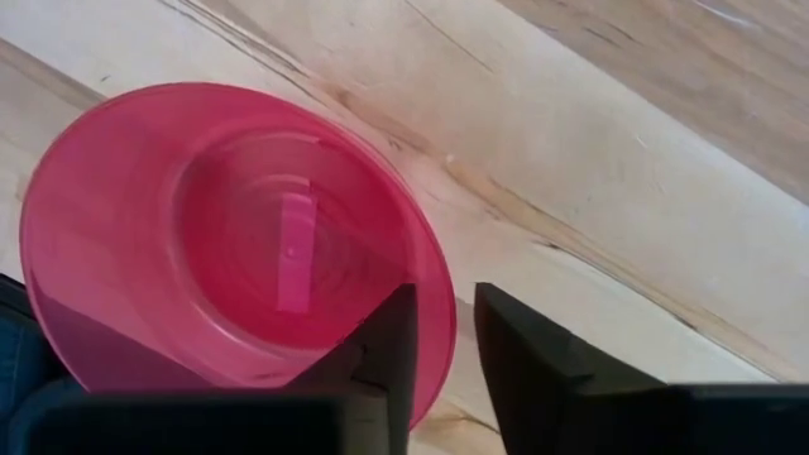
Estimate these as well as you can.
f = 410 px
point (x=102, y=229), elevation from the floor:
36 millimeters
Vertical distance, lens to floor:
143 millimeters
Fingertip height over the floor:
49 millimeters
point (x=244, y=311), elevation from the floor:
18 millimeters
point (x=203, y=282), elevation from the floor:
19 millimeters
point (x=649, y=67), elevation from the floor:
0 millimeters
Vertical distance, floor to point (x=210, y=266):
17 millimeters
